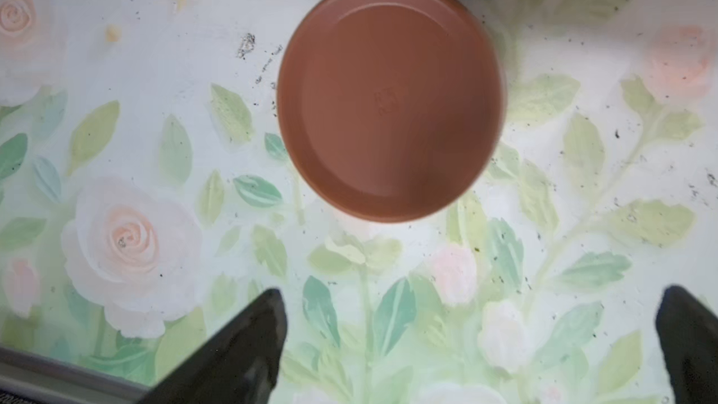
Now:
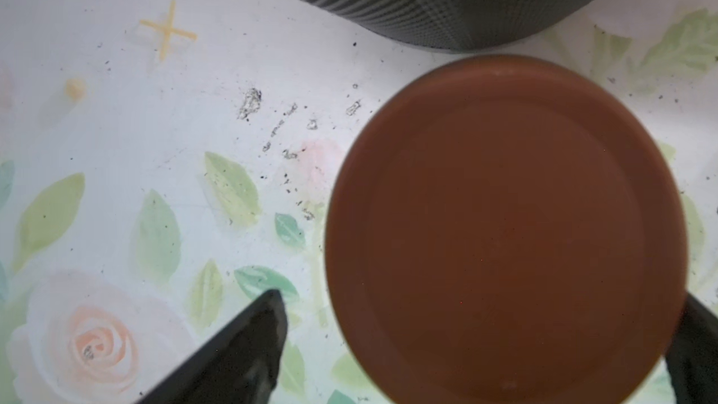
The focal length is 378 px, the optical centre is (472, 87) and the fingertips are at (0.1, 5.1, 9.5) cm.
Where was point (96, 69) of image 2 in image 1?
[129, 19]
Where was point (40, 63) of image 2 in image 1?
[87, 14]
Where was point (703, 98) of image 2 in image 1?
[604, 41]
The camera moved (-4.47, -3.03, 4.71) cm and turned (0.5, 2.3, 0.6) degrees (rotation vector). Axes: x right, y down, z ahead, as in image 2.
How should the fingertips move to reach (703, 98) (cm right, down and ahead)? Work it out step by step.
Match in image 1: (604, 41)
Lens distortion: small
With the camera's turn undone = (604, 41) rotated by (-0.5, -2.3, -0.6) degrees = (587, 44)
Disparity in x = 587 - 703 = -116 px
Pixels from centre = 587 - 472 = 115 px
Depth = (focal length · move right - pixels from centre · move ahead) / disparity = (378 · (-4.47) - 115 · 4.71) / (-116) = (-1689.66 - 541.65) / (-116) = -2231.31 / (-116) = 19.2 cm
Right of the camera = (x - centre x) · depth / focal length = (703 - 472) · 19.2 / 378 = 11.7 cm
Down from the camera = (y - centre y) · depth / focal length = (98 - 87) · 19.2 / 378 = 0.6 cm
Offset = (right, down, depth) - fingertips = (11.7, 0.6, 19.2) - (0.1, 5.1, 9.5) = (11.6, -4.5, 9.7) cm
Between the fingers? no
